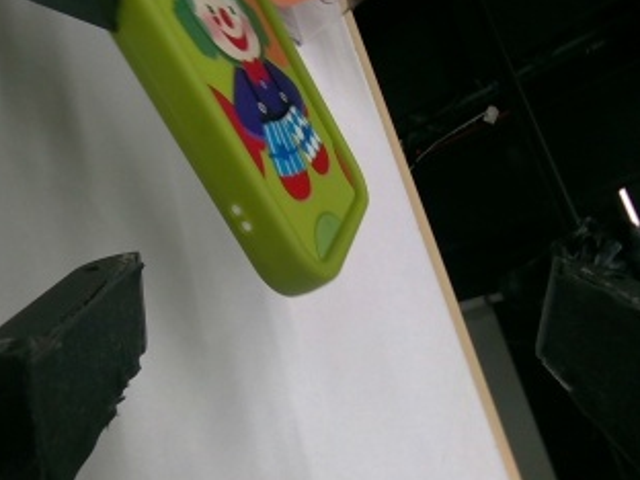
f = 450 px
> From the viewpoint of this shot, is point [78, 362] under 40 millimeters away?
No.
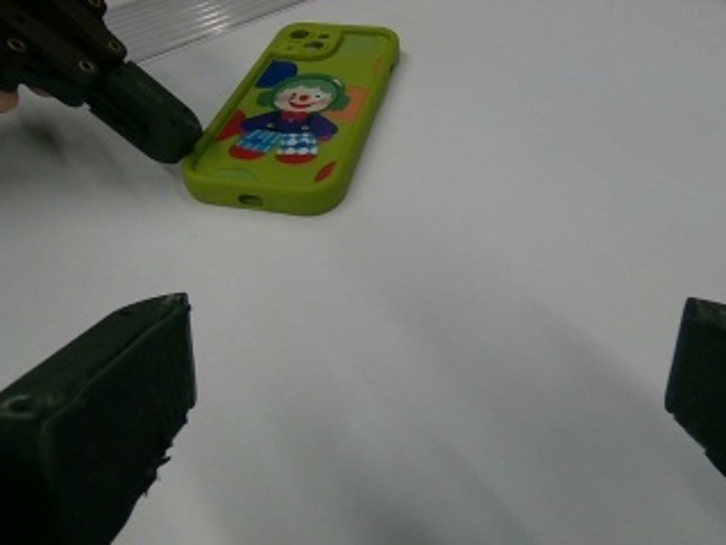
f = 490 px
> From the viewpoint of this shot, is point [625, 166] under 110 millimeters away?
No.
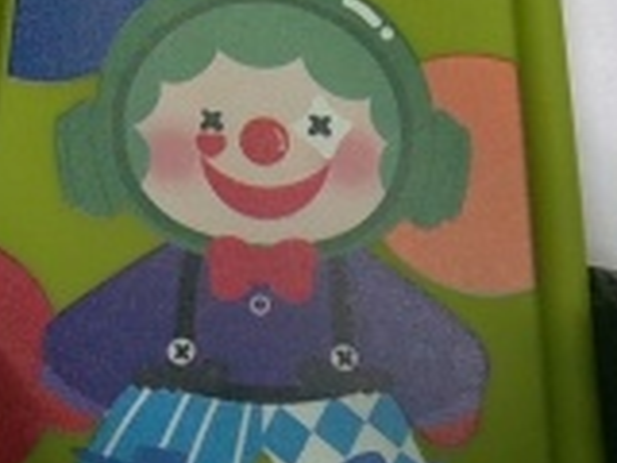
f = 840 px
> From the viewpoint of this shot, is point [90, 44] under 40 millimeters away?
No.
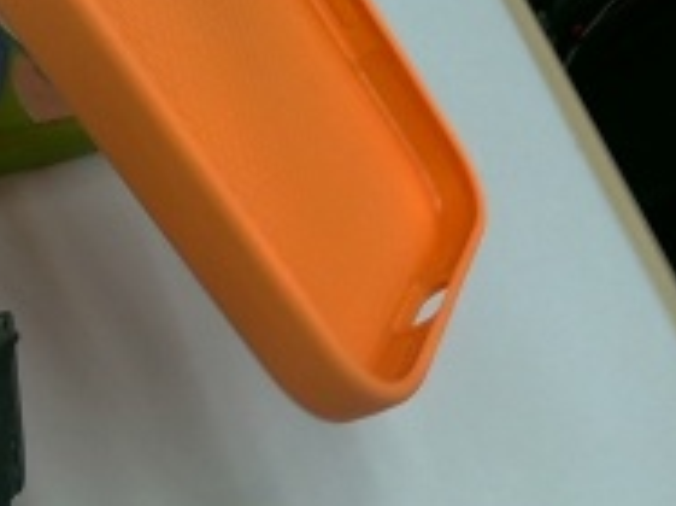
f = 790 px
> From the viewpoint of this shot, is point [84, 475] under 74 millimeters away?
No.
